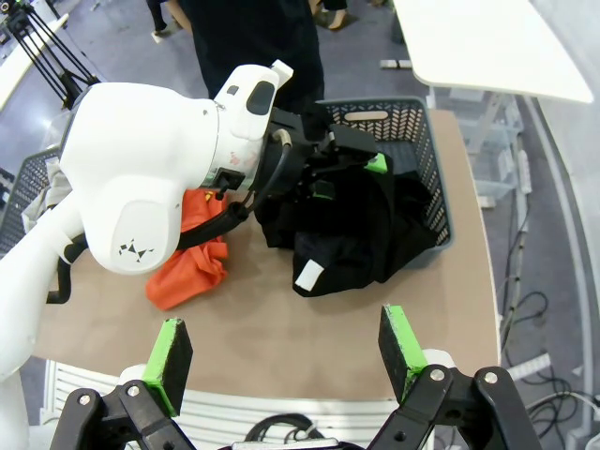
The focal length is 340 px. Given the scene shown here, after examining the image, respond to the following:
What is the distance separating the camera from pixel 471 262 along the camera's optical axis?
0.57 metres

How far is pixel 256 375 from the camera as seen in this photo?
55.8cm

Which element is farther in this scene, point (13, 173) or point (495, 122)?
point (13, 173)

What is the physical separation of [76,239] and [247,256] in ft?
1.23

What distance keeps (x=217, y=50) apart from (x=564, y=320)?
1780 millimetres

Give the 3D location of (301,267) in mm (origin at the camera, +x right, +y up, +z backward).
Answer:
(3, -44, -452)

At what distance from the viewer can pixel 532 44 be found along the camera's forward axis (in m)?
0.80

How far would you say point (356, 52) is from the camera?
2.10 metres

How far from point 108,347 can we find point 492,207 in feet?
5.50

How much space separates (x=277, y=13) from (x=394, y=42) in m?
1.79

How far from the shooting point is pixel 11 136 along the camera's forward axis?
98.76 inches

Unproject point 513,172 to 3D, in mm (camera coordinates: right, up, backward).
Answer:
(1091, 314, -1478)

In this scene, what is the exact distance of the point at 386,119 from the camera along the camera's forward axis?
636 millimetres

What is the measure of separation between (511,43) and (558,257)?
43.08 inches

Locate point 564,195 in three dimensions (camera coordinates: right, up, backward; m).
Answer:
(1.457, 0.215, -1.454)

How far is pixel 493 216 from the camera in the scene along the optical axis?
149.7 centimetres

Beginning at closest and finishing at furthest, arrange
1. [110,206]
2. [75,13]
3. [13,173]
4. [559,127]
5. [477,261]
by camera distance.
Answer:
[110,206] → [477,261] → [559,127] → [13,173] → [75,13]

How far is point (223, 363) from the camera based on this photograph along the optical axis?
574mm

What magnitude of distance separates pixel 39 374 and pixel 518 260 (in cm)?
273.7

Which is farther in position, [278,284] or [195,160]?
[278,284]

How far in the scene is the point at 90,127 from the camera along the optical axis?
21.6cm

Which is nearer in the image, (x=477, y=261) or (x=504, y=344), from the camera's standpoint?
(x=477, y=261)

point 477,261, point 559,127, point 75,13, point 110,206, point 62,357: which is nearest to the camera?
point 110,206
